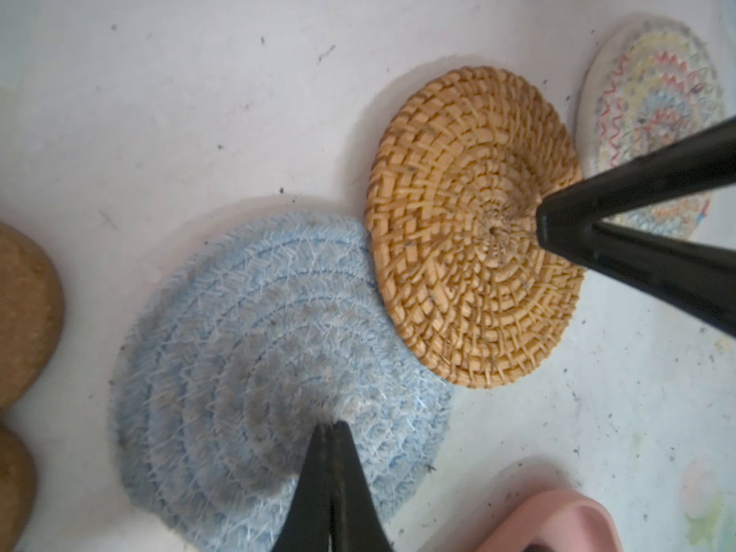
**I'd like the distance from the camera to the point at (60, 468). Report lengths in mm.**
72

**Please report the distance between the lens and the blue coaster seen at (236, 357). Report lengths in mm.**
85

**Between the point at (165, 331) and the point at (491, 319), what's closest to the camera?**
point at (165, 331)

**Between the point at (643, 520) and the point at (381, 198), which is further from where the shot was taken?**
point at (643, 520)

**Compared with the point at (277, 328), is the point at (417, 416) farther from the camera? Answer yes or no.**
Yes

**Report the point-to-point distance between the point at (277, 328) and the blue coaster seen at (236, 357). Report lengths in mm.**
14

